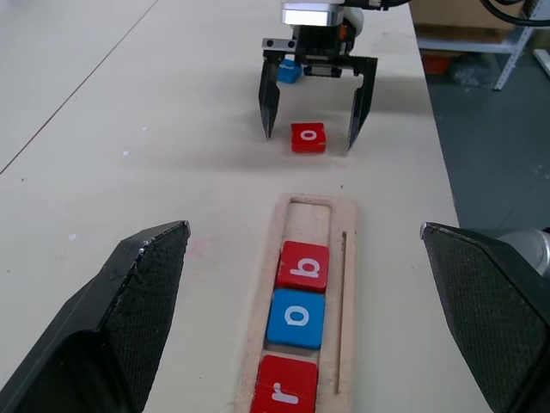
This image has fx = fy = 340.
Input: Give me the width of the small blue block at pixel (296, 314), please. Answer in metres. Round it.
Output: It's about 0.03 m across.
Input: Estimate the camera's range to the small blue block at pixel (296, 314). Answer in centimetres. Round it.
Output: Its depth is about 20 cm.
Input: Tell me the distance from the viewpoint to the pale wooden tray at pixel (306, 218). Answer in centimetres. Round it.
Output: Roughly 25 cm from the viewpoint.
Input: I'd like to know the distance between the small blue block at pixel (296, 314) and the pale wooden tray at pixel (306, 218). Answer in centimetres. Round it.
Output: Around 7 cm, point to point.
